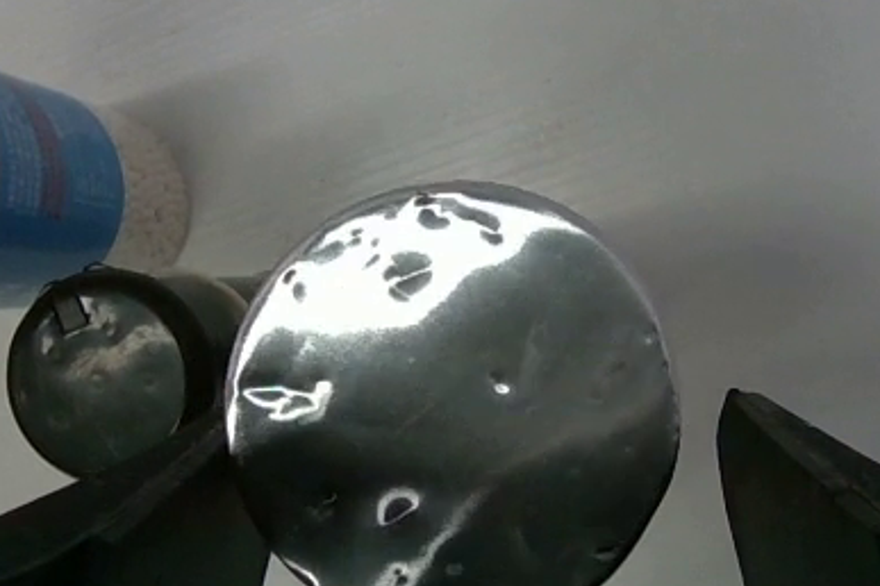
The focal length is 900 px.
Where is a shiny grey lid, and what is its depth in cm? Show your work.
Pixel: (451, 403)
Edge pixels: (260, 528), (644, 298)
Size in the image = √((644 − 260)² + (528 − 298)²) = 448 px
Actual size ≈ 5.6 cm
Distance = focal length × actual size / size in the image = 900 × 5.6 / 448 = 11.2 cm
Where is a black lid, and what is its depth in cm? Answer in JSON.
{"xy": [110, 369], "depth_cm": 16.1}
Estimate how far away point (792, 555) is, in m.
0.110
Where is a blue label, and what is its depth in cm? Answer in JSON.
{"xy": [42, 185], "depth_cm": 20.0}
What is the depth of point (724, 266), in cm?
25.0
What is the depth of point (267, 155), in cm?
26.5
